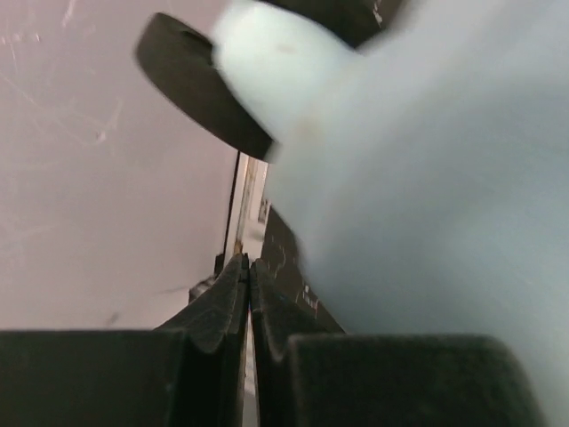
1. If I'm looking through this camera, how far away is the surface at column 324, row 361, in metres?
0.032
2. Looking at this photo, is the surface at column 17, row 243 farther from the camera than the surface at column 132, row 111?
No
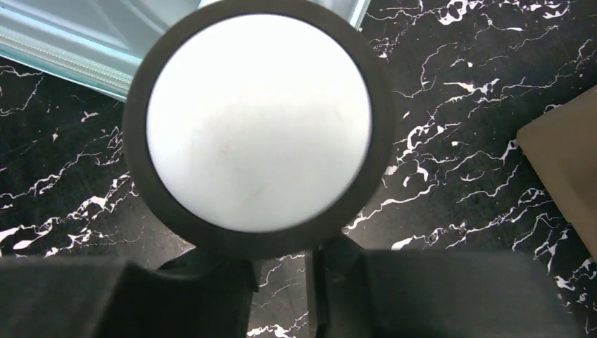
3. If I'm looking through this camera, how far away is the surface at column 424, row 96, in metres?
0.320
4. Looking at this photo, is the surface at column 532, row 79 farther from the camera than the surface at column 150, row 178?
Yes
